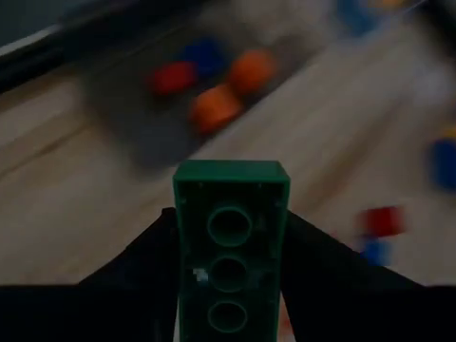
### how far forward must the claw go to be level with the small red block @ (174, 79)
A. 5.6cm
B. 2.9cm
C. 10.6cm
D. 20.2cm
D

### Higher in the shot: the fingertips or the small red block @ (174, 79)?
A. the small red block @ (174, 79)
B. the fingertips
A

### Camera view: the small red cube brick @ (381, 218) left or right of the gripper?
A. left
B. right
B

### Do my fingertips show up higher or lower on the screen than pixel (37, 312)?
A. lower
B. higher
B

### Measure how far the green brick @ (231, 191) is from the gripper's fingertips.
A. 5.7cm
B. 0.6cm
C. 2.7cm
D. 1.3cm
C

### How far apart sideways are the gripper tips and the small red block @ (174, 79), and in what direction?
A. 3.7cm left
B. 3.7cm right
A

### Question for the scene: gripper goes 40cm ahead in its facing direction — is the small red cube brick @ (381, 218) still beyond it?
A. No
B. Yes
A

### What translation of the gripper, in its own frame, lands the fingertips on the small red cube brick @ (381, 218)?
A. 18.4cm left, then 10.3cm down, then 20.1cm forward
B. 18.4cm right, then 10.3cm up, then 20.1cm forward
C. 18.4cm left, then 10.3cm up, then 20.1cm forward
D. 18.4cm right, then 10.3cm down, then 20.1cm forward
D

